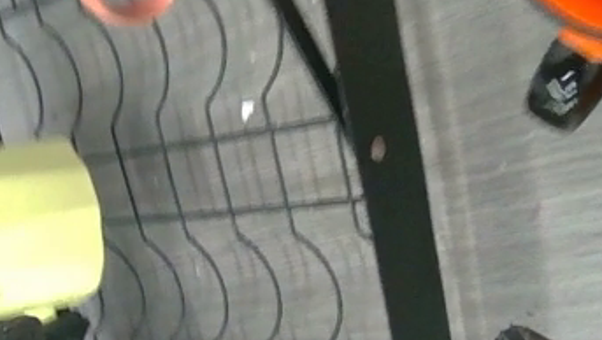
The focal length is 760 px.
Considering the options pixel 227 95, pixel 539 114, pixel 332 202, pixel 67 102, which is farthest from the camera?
pixel 67 102

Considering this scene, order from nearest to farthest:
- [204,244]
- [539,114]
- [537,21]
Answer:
[539,114]
[537,21]
[204,244]

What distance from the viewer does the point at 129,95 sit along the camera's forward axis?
0.427m

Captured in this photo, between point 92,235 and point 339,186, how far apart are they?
0.118m

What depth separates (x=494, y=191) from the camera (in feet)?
1.045

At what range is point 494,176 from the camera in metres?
0.317

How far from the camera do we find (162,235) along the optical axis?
1.447 ft

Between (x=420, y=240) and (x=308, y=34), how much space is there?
9.5 centimetres

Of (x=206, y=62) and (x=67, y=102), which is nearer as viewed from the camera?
(x=206, y=62)

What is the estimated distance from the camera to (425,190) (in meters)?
0.311

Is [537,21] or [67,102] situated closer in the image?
[537,21]

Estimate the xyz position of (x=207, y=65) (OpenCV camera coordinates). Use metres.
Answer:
(-0.047, -0.052, 0.390)

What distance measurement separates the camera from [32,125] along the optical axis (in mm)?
482

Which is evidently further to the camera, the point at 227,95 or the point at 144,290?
the point at 144,290

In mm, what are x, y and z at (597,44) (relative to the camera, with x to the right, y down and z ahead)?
(80, -34, 212)

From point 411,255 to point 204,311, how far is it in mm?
176

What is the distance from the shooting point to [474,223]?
0.327 metres

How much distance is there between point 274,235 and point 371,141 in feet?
0.425

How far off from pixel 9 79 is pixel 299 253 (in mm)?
231

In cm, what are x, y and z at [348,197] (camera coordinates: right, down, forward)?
(2.2, 1.3, 35.2)

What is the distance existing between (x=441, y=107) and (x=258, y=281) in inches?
5.67

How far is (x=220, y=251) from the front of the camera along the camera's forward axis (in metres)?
0.417

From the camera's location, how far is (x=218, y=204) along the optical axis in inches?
16.10
